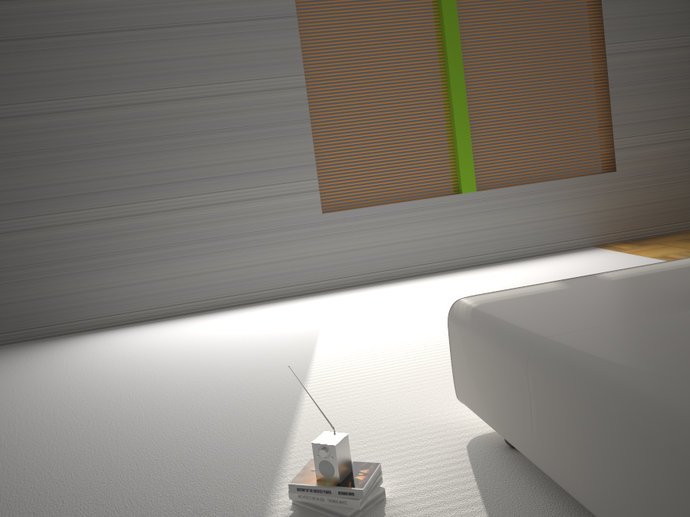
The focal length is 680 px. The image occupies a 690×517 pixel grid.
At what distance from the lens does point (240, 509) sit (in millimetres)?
2382

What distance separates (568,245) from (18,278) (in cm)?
470

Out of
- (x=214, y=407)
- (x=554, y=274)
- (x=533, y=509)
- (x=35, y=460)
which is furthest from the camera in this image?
(x=554, y=274)

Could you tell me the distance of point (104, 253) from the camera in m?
5.42

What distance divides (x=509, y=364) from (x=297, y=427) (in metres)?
1.14

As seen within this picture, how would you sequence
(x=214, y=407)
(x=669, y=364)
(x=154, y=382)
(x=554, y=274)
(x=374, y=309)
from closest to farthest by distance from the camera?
1. (x=669, y=364)
2. (x=214, y=407)
3. (x=154, y=382)
4. (x=374, y=309)
5. (x=554, y=274)

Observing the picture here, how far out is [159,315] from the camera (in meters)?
5.57

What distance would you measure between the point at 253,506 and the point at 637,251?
4.62 metres

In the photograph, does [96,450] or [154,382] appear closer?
[96,450]

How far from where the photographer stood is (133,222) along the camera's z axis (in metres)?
5.44

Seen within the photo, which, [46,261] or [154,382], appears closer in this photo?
[154,382]

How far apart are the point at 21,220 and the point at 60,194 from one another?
1.15 ft

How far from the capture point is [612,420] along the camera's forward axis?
5.62 feet

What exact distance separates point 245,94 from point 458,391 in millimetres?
3531

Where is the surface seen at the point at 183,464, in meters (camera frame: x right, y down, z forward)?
(-0.65, 0.82, 2.79)

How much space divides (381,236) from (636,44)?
2.98 meters

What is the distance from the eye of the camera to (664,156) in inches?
253

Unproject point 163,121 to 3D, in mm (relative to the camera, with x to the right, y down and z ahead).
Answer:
(-1446, -1096, 5391)

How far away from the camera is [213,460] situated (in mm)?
2793

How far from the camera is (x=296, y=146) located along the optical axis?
18.5 ft

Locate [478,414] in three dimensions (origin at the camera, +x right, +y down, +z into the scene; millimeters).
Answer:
(501, 581, 2606)

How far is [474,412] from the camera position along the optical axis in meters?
2.65

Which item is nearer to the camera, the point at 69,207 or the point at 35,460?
the point at 35,460
